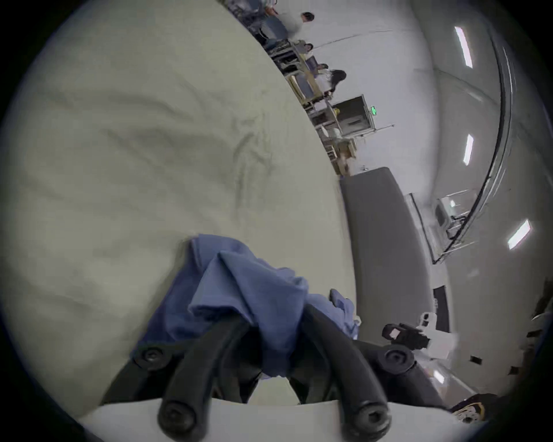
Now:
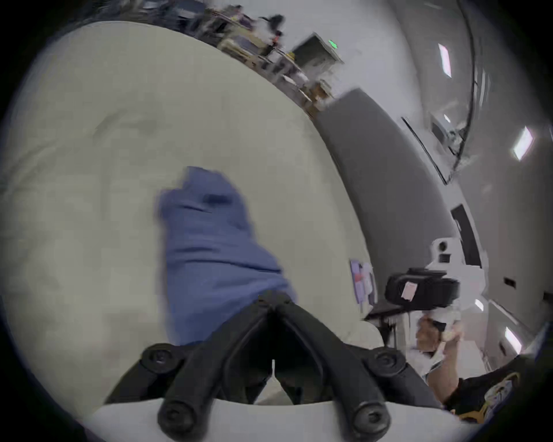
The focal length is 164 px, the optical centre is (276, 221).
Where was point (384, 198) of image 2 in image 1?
[382, 269]
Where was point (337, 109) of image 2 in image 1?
[362, 179]
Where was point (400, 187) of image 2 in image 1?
[398, 263]
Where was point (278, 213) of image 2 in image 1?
[318, 267]
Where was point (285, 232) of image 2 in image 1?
[320, 283]
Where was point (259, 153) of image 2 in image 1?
[314, 214]
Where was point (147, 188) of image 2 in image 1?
[265, 228]
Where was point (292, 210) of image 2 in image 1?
[324, 266]
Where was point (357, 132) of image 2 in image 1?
[375, 206]
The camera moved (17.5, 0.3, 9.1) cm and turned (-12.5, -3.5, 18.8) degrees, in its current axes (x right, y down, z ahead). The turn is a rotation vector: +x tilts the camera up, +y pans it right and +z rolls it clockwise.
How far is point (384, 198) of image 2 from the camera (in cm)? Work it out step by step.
Match in image 1: (382, 269)
Lens distortion: too large to triangulate
Depth by eye ≈ 75.9 cm
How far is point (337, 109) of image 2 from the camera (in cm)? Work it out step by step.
Match in image 1: (362, 179)
Lens distortion: too large to triangulate
Depth by eye ≈ 105.0 cm
